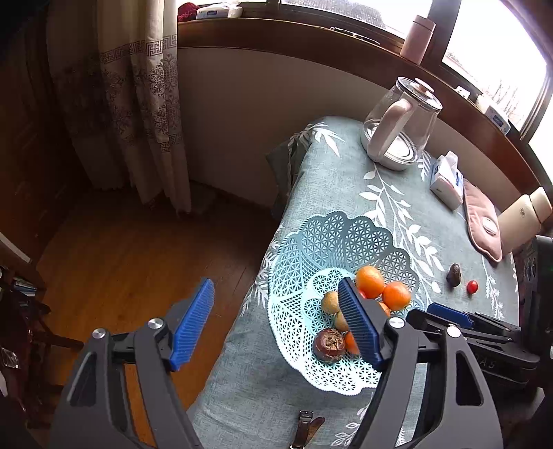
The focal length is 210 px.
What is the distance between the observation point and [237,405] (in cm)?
18.1

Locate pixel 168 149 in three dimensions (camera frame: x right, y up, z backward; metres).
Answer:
(-0.423, 0.307, -0.732)

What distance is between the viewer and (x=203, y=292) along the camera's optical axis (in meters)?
0.10

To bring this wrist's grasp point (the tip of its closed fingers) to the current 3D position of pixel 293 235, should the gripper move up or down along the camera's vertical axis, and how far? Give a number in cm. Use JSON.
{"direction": "up", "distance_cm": 2.6}

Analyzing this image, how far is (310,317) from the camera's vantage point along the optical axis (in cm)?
23.3

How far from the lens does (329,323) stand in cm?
23.4

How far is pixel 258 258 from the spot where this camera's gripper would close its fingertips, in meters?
0.90

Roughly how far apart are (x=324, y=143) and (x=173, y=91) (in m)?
0.57

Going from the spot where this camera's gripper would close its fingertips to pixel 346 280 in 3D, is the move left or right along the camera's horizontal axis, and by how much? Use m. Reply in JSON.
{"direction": "right", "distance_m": 0.041}

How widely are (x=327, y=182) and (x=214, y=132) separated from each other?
2.164ft

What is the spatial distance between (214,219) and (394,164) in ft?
2.98

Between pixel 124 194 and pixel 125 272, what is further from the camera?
pixel 124 194

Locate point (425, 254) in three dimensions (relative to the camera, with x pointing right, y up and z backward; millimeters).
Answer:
(274, -51, -313)

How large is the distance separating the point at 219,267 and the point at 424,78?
1084 millimetres

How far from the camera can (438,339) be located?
66mm

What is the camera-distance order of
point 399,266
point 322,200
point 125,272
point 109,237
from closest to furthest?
point 399,266 < point 322,200 < point 125,272 < point 109,237

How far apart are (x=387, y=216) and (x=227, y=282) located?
0.78 meters

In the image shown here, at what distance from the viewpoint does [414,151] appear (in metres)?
0.42

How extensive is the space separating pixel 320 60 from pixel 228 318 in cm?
102.1

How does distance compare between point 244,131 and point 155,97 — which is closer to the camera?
point 155,97

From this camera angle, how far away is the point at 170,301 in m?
0.85

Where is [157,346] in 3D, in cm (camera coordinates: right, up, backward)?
(-4.4, -4.6, -6.2)

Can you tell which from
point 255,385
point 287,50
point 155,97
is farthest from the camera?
point 155,97

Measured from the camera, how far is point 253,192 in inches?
41.34

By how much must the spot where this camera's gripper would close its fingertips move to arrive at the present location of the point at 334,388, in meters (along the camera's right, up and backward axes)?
(0.059, -0.122, -0.025)

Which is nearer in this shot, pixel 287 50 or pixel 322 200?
pixel 322 200

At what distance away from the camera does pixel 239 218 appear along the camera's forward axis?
3.648 feet
